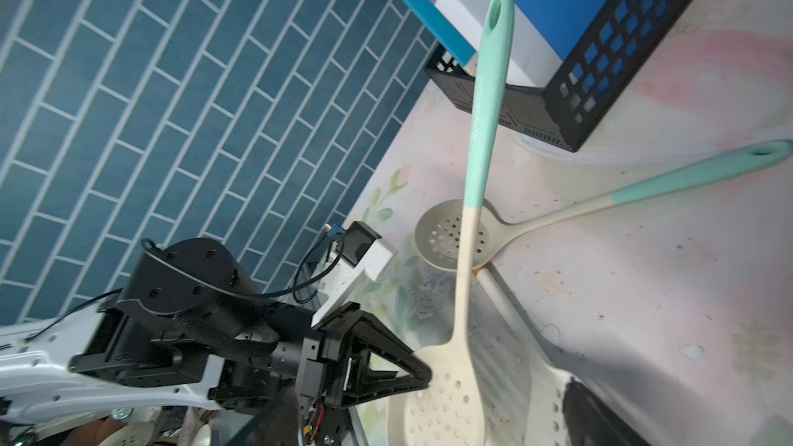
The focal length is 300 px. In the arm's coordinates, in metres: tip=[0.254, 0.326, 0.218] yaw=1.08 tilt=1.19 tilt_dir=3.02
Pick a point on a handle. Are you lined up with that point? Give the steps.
Handle: pixel (759, 156)
Spot straight below the gripper: (604, 423)
Gap right in the picture ~ 0.155 m
Gap up in the picture ~ 0.157 m
Picture right, in the arm's axes = (cos(yaw), sin(yaw)) = (cos(1.08), sin(1.08)) = (0.471, 0.882)
Picture up, in the arm's axes = (-sin(yaw), cos(yaw)) = (-0.882, 0.471)
Move = gap right * picture right + gap up * picture up = 0.155 * (0.471, 0.882) + 0.157 * (-0.882, 0.471) = (-0.065, 0.211) m
New position = tip + move = (0.254, 0.326) + (-0.065, 0.211) = (0.189, 0.537) m
Distance to move = sqrt((-0.065)**2 + 0.211**2) = 0.221 m
Lined up (within 0.02 m)? 0.221 >= 0.02, so no
